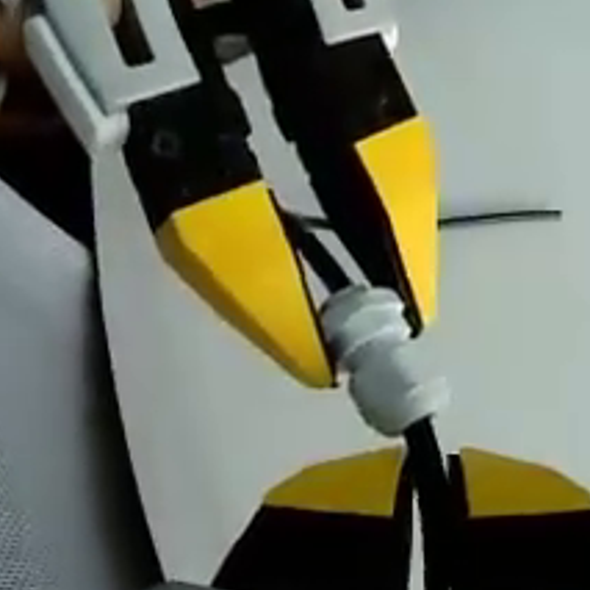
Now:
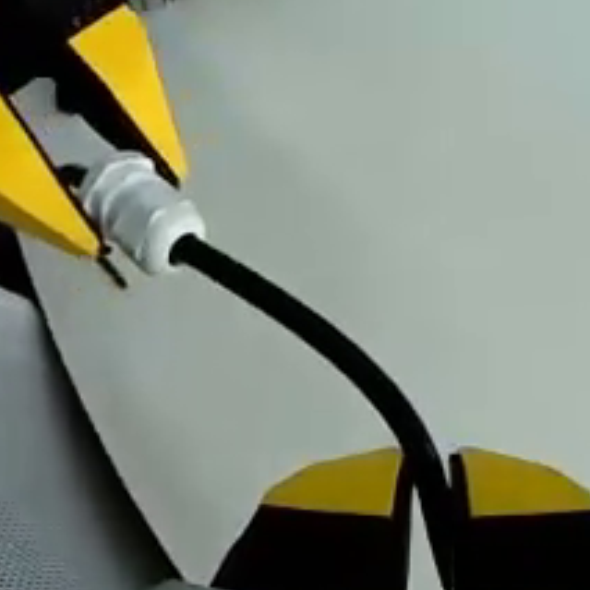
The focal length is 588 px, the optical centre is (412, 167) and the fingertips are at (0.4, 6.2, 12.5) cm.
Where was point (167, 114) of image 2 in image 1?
[433, 253]
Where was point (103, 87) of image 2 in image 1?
[380, 210]
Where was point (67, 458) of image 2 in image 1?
[81, 439]
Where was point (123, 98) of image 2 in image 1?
[397, 227]
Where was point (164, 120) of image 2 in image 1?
[429, 259]
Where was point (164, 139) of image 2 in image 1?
[423, 281]
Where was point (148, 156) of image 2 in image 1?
[401, 298]
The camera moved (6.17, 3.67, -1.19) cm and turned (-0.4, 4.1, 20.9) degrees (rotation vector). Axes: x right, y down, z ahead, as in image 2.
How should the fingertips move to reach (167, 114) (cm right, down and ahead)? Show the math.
In image 1: (433, 253)
Lens distortion: large, but it has little effect on this depth
Corrected for the turn = (433, 253) rotated by (0.4, -4.1, -20.9) degrees = (420, 243)
Shift in x = 420 - 167 = 253 px
Pixels from centre = 420 - 412 = 8 px
Depth = (focal length * move right - pixels from centre * move ahead) / shift = (588 * 6.17 - 8 * (-1.19)) / 253 = (3627.96 - (-9.52)) / 253 = 3637.48 / 253 = 14.4 cm
Right of the camera: about -6.4 cm
Down from the camera: about -1.4 cm
Offset = (right, down, depth) - fingertips = (-6.4, -1.4, 14.4) - (0.4, 6.2, 12.5) = (-6.8, -7.6, 1.9) cm
Would closing now pinch that exact spot? no
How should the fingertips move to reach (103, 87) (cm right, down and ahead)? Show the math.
In image 1: (380, 210)
Lens distortion: too large to triangulate
Estimated depth: about 13.4 cm
Right of the camera: about -7.8 cm
Down from the camera: about -2.0 cm
Offset = (right, down, depth) - fingertips = (-7.8, -2.0, 13.4) - (0.4, 6.2, 12.5) = (-8.2, -8.2, 0.9) cm
Would closing now pinch that exact spot? no
